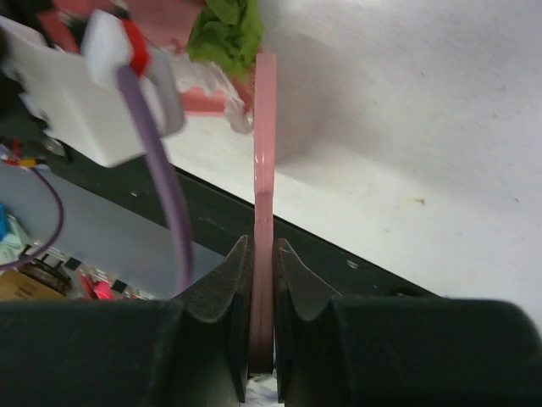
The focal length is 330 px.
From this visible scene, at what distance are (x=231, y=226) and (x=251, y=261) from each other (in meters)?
0.288

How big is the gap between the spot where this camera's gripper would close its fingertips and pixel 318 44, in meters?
0.127

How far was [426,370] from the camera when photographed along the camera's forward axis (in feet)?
0.096

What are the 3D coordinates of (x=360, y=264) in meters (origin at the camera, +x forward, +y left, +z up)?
(0.360, -0.098, -0.068)

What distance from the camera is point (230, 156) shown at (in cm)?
30.3

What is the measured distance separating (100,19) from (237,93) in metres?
0.135

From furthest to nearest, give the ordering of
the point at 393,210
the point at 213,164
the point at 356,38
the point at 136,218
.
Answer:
the point at 136,218, the point at 213,164, the point at 393,210, the point at 356,38

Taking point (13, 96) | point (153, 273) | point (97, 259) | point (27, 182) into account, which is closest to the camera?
point (13, 96)

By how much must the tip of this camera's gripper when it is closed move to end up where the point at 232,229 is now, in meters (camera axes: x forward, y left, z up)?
(0.252, 0.041, -0.014)

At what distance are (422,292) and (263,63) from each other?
0.306m

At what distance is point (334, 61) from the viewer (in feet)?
0.662

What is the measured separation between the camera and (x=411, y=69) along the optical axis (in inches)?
7.43

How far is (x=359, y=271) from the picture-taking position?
1.213 ft

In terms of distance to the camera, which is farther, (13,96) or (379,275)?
(379,275)

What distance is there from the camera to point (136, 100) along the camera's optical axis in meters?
0.111

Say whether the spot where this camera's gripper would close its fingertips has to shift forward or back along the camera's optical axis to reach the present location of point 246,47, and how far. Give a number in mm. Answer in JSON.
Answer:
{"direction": "forward", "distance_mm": 45}

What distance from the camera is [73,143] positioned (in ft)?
0.508

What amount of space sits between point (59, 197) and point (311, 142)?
45.7 centimetres

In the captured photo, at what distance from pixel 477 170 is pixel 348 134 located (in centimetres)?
8.8

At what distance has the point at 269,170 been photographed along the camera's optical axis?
14.9 cm

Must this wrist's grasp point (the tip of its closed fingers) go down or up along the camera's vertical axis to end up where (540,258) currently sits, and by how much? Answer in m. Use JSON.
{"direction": "down", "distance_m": 0.025}

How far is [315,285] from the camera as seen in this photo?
0.288 ft

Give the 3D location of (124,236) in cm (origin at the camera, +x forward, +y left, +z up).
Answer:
(55.2, 24.0, -5.6)

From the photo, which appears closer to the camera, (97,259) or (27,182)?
(27,182)

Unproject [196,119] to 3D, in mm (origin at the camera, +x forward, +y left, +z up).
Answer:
(284, 62, 70)

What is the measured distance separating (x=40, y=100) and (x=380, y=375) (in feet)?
0.584
